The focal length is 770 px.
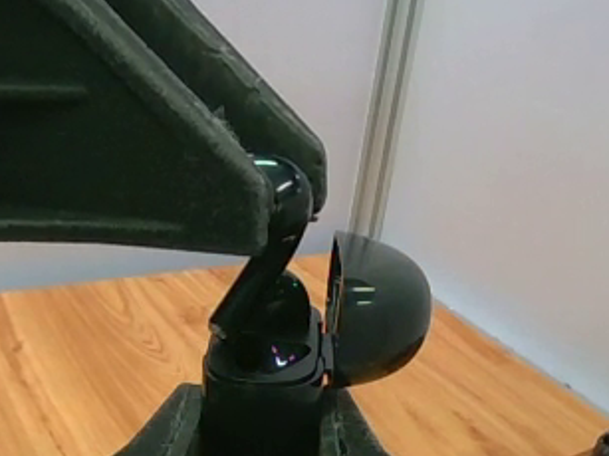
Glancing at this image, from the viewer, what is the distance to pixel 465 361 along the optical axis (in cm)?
75.4

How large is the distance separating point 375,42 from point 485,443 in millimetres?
504

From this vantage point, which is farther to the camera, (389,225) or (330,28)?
(389,225)

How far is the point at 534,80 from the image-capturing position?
2.560 feet

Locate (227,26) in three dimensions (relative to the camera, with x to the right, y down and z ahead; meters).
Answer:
(-0.080, -0.208, 0.826)

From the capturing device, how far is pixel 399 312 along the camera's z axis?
0.127 meters

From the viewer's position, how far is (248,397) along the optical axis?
0.120 meters

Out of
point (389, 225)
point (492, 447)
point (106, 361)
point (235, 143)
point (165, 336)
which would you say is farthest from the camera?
point (389, 225)

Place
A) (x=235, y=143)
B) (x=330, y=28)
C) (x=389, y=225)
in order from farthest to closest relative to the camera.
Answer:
(x=389, y=225) > (x=330, y=28) > (x=235, y=143)

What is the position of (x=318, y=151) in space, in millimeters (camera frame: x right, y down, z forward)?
(2, -13, 134)

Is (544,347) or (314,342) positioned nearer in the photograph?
(314,342)

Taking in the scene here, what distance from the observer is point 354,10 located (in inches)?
35.50

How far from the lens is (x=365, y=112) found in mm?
959

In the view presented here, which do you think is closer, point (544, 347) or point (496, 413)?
point (496, 413)

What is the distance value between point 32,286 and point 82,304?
80mm

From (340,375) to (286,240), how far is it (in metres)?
0.023

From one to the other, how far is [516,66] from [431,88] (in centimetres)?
12.9

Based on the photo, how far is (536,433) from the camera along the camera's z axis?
0.649 m

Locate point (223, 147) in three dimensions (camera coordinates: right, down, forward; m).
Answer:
(-0.012, -0.012, 0.118)

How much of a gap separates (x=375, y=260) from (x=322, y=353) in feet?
0.063

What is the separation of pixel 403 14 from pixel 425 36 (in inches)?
1.46

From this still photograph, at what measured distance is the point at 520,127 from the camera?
798 mm

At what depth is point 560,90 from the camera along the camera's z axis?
0.753 metres
